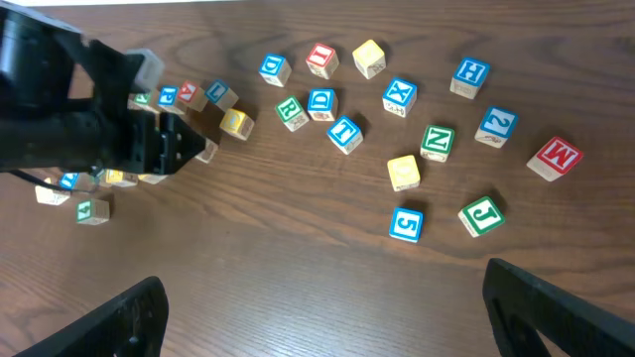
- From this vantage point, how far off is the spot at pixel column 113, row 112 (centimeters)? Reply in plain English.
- From the lens, the spot at pixel column 113, row 112 is about 31.1 centimeters away.
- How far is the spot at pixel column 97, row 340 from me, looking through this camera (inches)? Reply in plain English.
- In this image, the depth of the spot at pixel column 97, row 340 is roughly 2.7 inches.
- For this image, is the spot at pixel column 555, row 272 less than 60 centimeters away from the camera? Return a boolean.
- True
